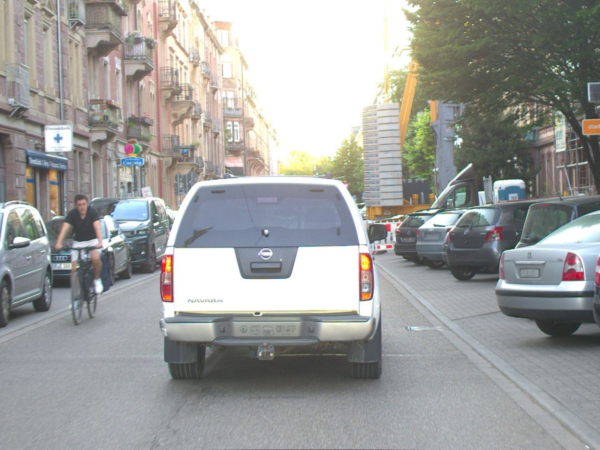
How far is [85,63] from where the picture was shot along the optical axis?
4318cm

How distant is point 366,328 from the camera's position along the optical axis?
995 cm

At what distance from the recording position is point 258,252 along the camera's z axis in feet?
33.1

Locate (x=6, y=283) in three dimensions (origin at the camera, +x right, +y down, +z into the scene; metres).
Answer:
(-3.72, 0.74, 16.34)

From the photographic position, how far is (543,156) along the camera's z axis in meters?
68.5

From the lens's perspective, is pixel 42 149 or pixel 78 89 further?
pixel 78 89

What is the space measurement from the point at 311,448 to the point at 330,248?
7.83ft

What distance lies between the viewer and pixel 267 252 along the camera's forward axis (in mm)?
10041

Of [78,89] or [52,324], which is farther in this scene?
[78,89]

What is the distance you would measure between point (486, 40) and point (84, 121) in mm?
14329

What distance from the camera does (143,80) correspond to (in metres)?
57.8

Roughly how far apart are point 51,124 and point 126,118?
9.49 meters

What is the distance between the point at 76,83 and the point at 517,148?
31.2 metres

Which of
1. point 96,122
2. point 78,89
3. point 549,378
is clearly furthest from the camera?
point 96,122

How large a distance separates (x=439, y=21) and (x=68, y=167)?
12833 mm

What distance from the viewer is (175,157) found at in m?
67.3

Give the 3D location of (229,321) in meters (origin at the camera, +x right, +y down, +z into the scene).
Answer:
(-0.55, 0.75, 10.04)

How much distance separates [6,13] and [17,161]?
3888 mm

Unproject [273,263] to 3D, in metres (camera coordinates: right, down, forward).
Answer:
(-0.21, 0.30, 10.04)

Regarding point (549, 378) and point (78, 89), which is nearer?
point (549, 378)

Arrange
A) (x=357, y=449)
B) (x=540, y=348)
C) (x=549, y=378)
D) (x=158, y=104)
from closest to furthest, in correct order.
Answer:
(x=357, y=449), (x=549, y=378), (x=540, y=348), (x=158, y=104)

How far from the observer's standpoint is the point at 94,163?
145ft

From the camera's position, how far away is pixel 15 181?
33.7m
